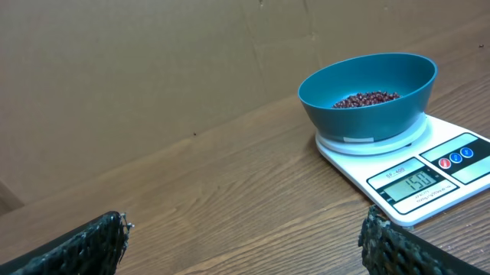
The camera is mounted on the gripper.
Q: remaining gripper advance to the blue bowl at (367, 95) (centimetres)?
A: 30.5
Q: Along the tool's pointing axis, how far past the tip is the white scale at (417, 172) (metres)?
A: 0.160
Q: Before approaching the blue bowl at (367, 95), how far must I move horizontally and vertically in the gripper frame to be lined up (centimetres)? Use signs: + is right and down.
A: +18.9, +3.6
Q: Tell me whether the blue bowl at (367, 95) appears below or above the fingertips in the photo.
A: above
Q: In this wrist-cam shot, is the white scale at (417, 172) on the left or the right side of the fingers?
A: right
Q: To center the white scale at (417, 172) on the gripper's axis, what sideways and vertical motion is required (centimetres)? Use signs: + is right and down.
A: +19.1, +8.2
